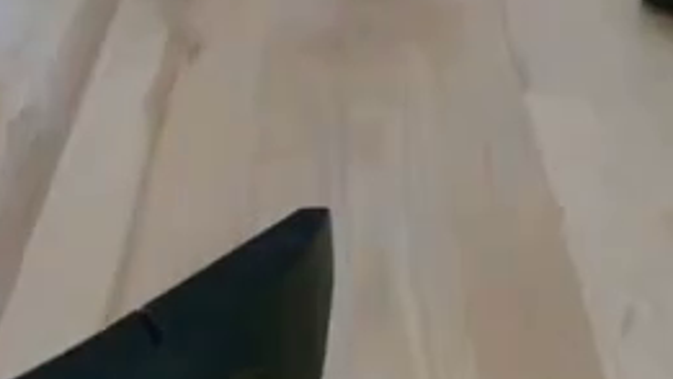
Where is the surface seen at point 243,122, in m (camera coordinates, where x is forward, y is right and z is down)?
(0.436, -0.046, -0.035)

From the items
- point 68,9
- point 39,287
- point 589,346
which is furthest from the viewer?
point 68,9

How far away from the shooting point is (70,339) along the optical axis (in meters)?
0.35

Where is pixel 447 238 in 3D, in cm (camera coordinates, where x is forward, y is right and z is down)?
(36.5, 5.0, 2.1)

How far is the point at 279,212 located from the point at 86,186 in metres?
0.10

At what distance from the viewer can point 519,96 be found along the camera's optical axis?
1.408 ft

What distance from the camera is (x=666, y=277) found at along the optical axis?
337 mm

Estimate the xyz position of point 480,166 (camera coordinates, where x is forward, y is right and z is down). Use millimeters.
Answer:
(396, 70, -11)

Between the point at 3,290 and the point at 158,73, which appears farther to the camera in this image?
the point at 158,73

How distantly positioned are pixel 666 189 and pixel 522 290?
9.1cm

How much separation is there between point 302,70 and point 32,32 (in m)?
0.17

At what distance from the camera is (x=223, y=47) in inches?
19.21

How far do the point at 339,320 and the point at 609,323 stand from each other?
4.24 inches

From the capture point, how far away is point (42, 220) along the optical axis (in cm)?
40.0

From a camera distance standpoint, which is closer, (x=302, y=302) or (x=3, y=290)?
(x=302, y=302)

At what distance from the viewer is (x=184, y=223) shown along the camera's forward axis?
0.39m

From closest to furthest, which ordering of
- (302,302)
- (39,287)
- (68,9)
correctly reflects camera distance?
1. (302,302)
2. (39,287)
3. (68,9)

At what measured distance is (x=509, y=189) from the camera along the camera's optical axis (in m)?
0.38

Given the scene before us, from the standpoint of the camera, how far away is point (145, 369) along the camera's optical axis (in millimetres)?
67

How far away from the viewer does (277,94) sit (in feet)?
1.48

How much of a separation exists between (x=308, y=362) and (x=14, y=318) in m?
0.29

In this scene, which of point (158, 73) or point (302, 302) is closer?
point (302, 302)

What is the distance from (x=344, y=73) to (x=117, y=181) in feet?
0.43
